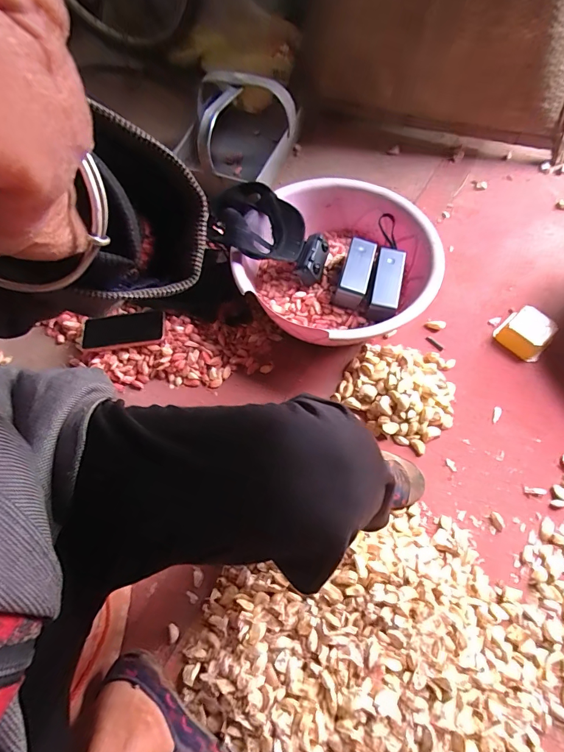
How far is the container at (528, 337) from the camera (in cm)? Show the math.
Edge pixels: (505, 319), (545, 348)
Actual size ≈ 9.4 cm
Apparent size = sqrt((545 - 505)^2 + (348 - 319)^2) = 49 px
Focal length ≈ 390 px
Distance = focal length * actual size / apparent size = 390 * 9.4 / 49 = 74.8 cm
